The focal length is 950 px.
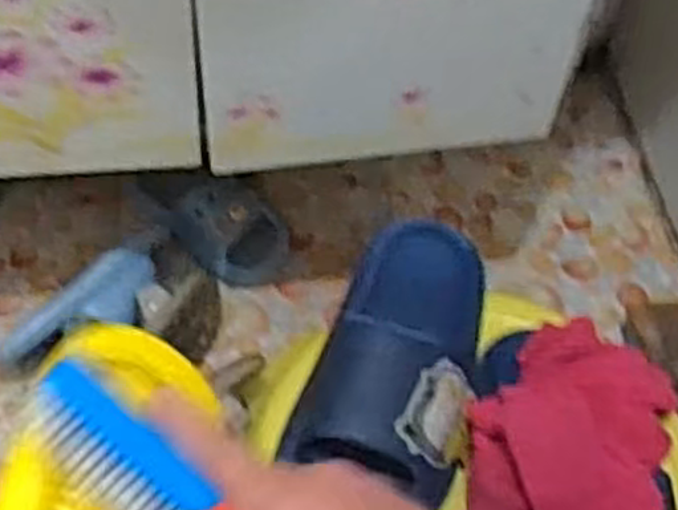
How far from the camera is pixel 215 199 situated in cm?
95.8

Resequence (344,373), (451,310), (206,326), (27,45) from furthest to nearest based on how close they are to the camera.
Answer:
1. (206,326)
2. (451,310)
3. (344,373)
4. (27,45)

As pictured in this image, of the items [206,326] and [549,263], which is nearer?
[206,326]

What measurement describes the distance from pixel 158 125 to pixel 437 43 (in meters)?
0.21

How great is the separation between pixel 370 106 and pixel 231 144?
0.357 ft

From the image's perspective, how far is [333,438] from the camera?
2.218 ft

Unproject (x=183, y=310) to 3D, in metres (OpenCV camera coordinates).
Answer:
(-0.144, 0.051, 0.883)

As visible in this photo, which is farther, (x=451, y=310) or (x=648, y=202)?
(x=648, y=202)

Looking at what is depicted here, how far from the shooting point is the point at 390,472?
2.209 feet

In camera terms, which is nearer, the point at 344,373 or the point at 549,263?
the point at 344,373

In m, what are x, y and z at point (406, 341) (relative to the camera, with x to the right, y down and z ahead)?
(0.046, 0.059, 0.678)

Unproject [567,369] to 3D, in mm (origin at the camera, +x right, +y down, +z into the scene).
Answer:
(156, 78, 693)

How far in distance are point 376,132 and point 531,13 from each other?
5.67 inches

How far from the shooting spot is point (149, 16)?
615 millimetres

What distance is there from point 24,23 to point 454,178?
0.59 m

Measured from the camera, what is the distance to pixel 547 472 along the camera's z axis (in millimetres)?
614

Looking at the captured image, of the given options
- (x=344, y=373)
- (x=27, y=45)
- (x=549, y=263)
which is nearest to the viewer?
(x=27, y=45)

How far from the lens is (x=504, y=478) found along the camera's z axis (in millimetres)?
651

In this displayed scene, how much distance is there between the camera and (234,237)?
96.1cm

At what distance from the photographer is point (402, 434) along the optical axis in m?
0.67

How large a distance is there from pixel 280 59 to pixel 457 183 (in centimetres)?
45.8

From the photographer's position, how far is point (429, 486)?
67.6cm

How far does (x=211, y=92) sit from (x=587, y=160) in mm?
541
